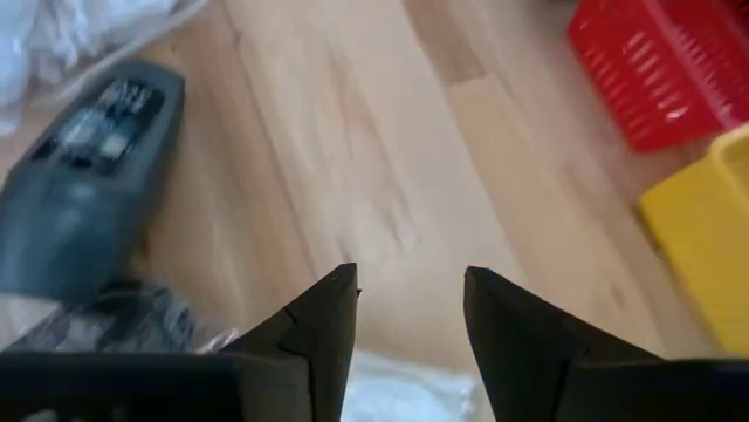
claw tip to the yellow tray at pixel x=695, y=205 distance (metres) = 0.155
